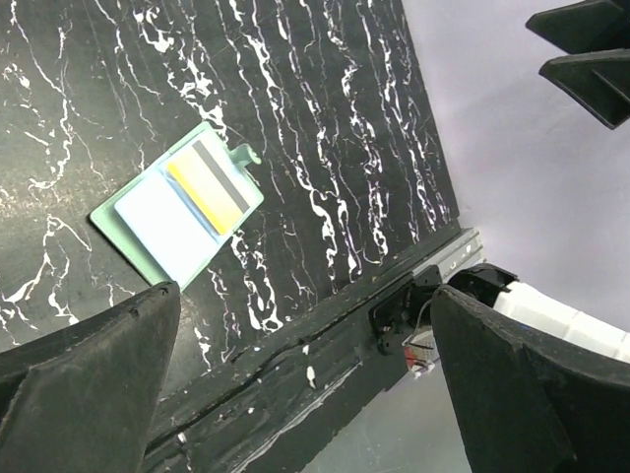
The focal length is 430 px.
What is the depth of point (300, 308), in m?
0.500
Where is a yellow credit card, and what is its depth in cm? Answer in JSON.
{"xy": [194, 168], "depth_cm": 41.1}
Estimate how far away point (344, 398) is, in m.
0.531
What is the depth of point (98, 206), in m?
0.354
